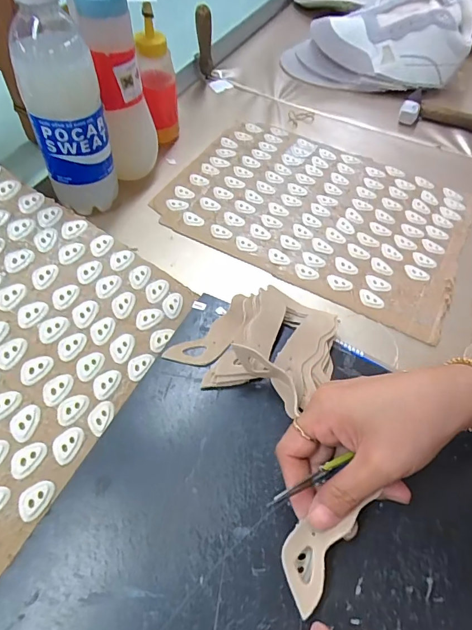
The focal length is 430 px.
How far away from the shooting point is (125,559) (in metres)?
0.259

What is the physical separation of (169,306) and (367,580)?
0.834 feet

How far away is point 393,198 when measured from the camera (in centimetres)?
50.6

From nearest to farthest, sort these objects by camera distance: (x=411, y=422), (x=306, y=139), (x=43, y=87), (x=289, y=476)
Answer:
1. (x=411, y=422)
2. (x=289, y=476)
3. (x=43, y=87)
4. (x=306, y=139)

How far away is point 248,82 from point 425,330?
470 millimetres

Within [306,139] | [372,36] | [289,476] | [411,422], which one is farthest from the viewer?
[372,36]

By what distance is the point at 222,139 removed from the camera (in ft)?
1.817

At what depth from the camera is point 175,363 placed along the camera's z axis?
0.338 m

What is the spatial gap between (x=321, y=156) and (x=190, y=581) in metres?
0.481

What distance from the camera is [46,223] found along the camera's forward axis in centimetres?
38.5

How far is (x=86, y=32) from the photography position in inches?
15.65

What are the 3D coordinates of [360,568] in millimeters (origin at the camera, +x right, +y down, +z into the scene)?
(77, 156, 262)

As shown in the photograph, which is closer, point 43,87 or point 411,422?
point 411,422

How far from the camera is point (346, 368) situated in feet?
1.122

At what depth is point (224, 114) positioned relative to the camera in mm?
598

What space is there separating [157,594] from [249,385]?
14.8 cm

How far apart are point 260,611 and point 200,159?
1.514 ft

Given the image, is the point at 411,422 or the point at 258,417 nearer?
the point at 411,422

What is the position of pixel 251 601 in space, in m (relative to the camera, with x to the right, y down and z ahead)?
(0.009, 0.167, 0.249)

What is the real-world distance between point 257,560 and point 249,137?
48.5cm

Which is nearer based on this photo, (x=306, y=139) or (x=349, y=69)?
(x=306, y=139)

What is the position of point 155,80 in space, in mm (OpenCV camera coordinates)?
(-89, -261, 494)

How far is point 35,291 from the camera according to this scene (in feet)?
1.163
